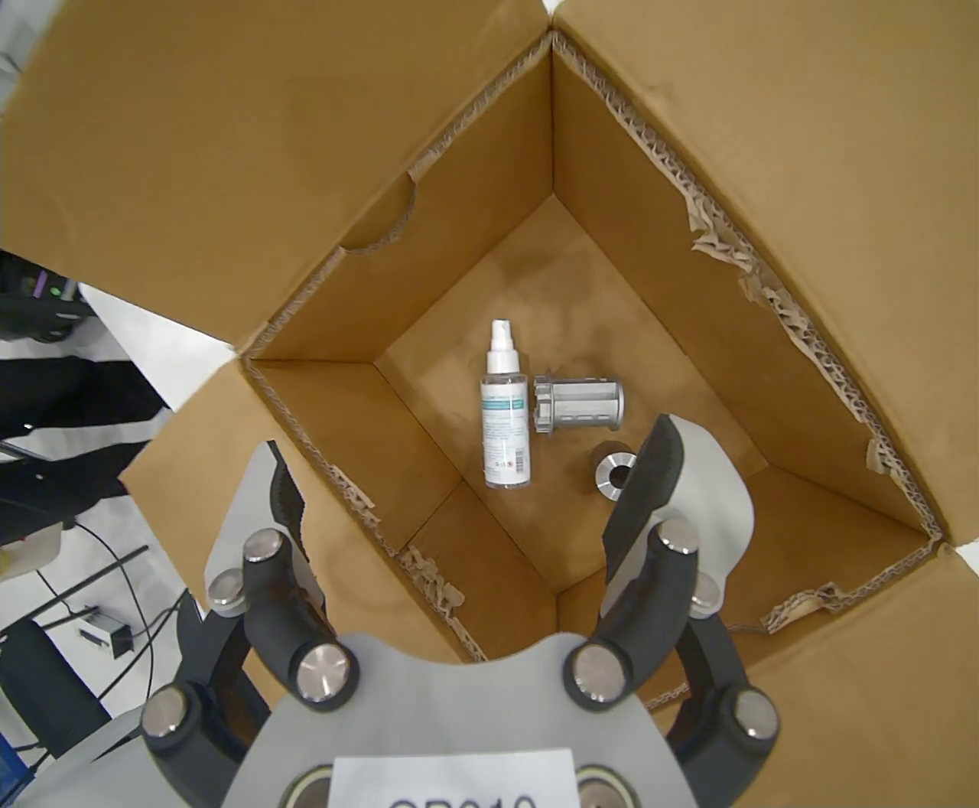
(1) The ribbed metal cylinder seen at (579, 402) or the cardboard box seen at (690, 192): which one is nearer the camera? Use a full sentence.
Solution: The ribbed metal cylinder seen at (579, 402) and the cardboard box seen at (690, 192) differ in depth, and the closer of them is the cardboard box.
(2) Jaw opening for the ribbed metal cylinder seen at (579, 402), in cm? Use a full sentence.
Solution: Measured across, the ribbed metal cylinder seen at (579, 402) comes to 3.7 centimeters.
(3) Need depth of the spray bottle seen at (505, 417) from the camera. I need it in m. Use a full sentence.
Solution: The spray bottle seen at (505, 417) is at a depth of 0.298 meters.
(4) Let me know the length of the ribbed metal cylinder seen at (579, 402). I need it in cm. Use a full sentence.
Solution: Physically, the ribbed metal cylinder seen at (579, 402) is about 6.8 centimeters in length.
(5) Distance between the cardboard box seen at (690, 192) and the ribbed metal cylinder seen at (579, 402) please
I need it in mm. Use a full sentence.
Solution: In the real scene, the cardboard box seen at (690, 192) and the ribbed metal cylinder seen at (579, 402) are separated by 157 millimeters, point to point.
